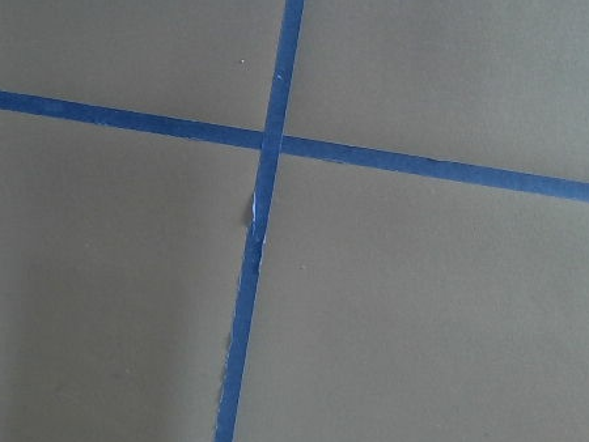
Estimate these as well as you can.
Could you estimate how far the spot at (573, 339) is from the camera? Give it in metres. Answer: 0.345 metres
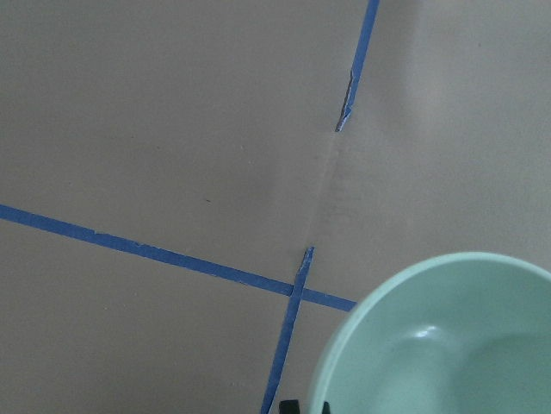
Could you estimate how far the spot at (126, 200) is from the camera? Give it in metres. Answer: 0.313 metres
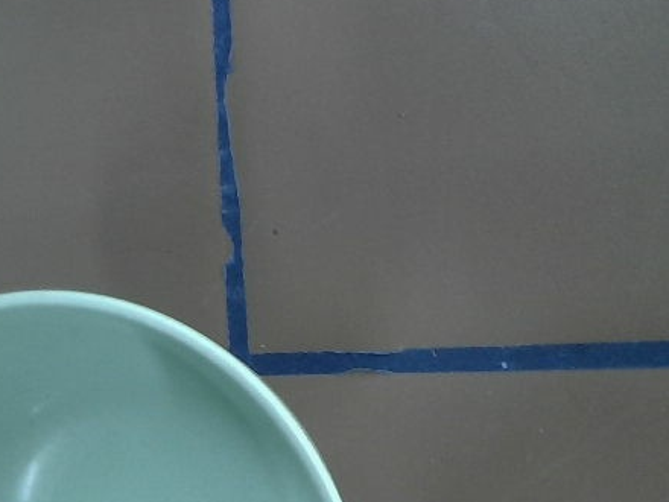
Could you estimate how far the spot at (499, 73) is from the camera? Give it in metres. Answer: 0.283 metres
